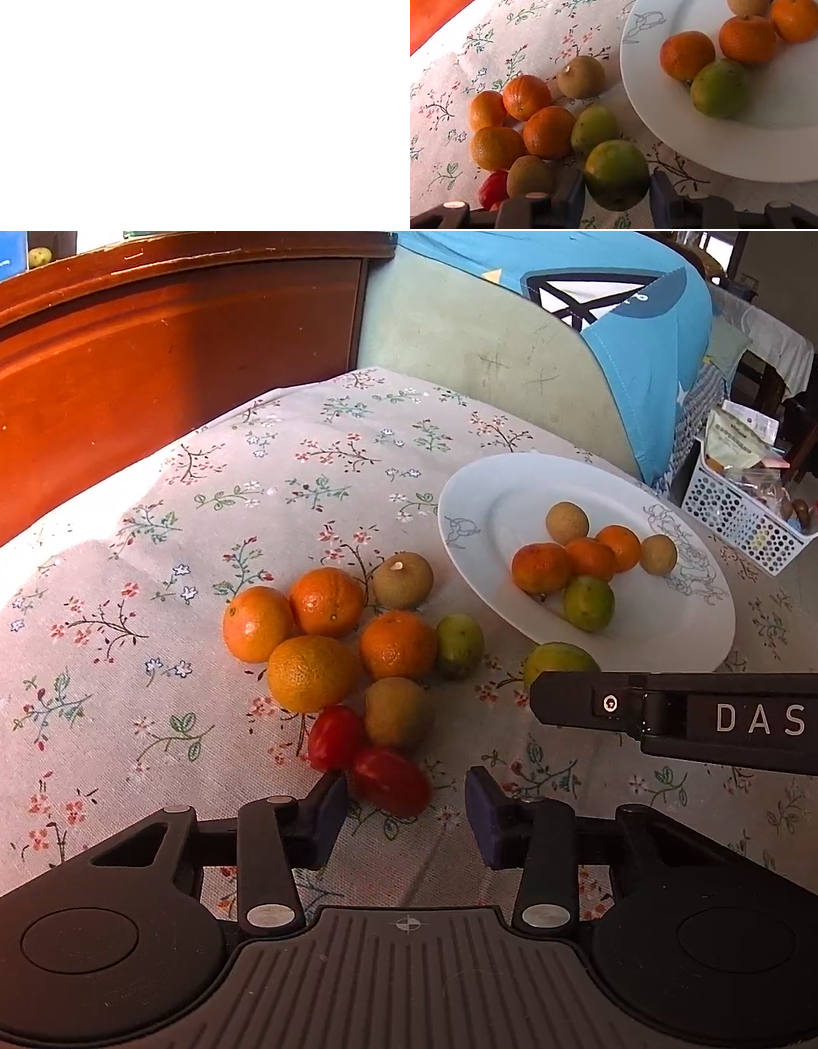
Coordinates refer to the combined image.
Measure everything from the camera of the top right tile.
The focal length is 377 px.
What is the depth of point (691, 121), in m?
0.19
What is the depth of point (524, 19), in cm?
34.3
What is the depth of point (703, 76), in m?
0.18
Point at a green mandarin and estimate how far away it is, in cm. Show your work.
Position in the image: (617, 174)
Edges: (599, 144), (634, 205)
Span in pixels = √((634 − 599)² + (205 − 144)²) = 70 px
Actual span ≈ 2.7 cm
Distance from the camera = focal length × actual span / span in pixels = 377 × 2.7 / 70 = 14.5 cm
